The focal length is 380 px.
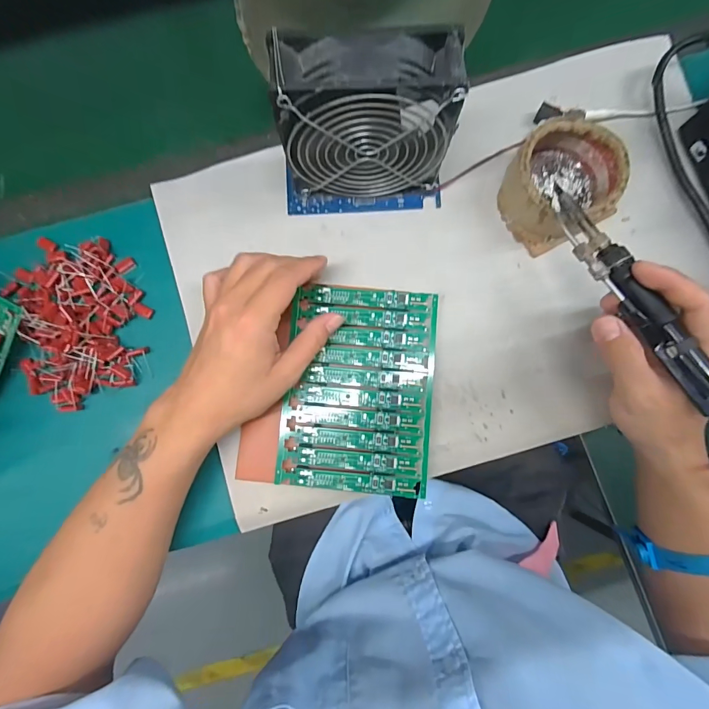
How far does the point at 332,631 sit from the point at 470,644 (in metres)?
0.14

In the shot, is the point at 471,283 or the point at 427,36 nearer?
the point at 427,36

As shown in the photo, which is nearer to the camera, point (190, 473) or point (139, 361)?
point (190, 473)

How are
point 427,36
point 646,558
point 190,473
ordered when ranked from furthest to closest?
point 646,558, point 190,473, point 427,36

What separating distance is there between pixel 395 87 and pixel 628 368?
0.759 ft

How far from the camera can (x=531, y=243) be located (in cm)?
33.3

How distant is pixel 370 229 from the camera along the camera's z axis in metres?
0.34

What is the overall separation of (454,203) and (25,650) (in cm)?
46.0

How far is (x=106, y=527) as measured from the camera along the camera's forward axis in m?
0.26

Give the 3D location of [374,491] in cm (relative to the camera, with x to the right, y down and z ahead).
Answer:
(1.6, 10.9, 30.1)

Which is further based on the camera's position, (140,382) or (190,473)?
(140,382)

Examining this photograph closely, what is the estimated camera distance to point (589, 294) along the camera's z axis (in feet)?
1.05

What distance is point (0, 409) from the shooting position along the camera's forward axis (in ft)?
1.05

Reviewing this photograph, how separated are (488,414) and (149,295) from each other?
0.31m

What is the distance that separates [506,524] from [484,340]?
25.9cm

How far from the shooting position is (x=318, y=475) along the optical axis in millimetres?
305

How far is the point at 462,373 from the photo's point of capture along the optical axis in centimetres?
32.7

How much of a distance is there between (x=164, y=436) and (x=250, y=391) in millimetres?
66

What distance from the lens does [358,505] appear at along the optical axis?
0.47m

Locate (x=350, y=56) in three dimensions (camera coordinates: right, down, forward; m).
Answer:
(-0.002, -0.177, 0.225)

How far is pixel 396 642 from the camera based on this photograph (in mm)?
336

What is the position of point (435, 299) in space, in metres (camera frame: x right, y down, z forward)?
(0.068, -0.046, 0.317)

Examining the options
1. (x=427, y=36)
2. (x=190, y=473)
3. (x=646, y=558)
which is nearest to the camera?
(x=427, y=36)
